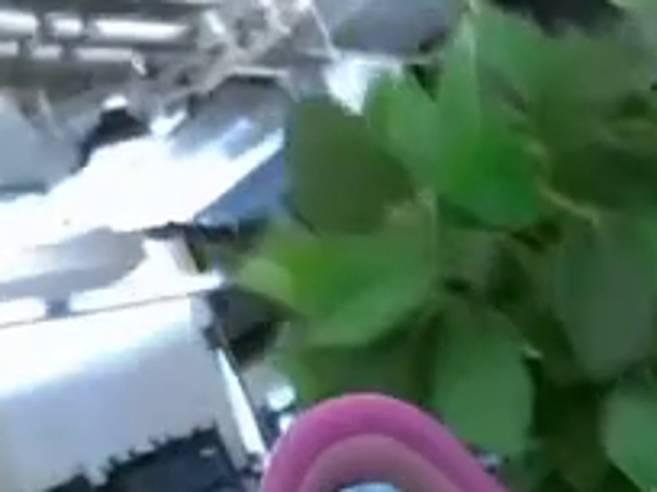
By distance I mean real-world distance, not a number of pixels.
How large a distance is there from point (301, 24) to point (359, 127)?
4.168 meters

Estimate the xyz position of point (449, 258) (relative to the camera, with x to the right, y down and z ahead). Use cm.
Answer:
(2.7, 0.4, 24.3)

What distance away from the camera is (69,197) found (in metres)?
4.441

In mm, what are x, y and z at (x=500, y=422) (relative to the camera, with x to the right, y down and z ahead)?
(42, 44, 261)

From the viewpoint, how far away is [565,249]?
246mm

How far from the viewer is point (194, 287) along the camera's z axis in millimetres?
5057

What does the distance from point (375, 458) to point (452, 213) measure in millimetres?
139

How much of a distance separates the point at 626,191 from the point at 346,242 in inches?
2.62

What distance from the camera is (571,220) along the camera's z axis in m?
0.246

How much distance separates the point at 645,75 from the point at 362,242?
2.90 inches

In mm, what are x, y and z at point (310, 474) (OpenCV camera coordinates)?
(-2, 22, 97)

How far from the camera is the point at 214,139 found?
182.24 inches

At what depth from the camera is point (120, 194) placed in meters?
4.619

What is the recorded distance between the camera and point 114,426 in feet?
15.141

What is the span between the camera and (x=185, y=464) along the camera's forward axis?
171.09 inches

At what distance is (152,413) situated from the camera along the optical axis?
4.715m

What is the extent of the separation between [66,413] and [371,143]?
4.522 m
